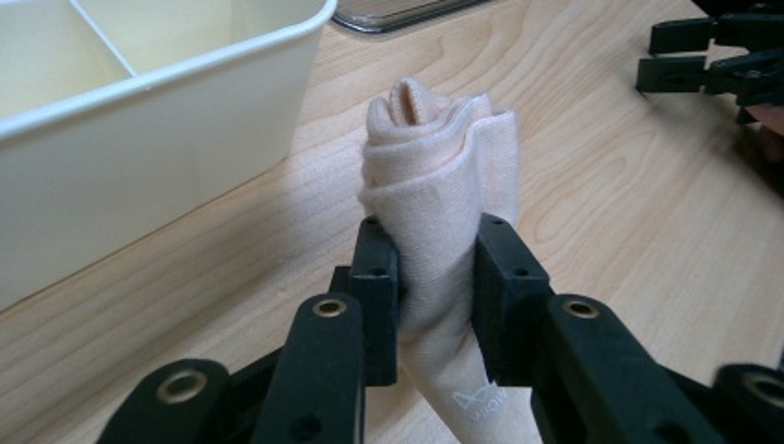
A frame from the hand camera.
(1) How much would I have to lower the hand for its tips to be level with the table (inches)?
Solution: 2.3 inches
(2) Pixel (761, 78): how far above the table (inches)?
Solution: 2.3 inches
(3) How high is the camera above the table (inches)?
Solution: 6.1 inches
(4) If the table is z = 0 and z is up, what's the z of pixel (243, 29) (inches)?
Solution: 1.1 inches
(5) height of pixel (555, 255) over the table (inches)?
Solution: 0.0 inches
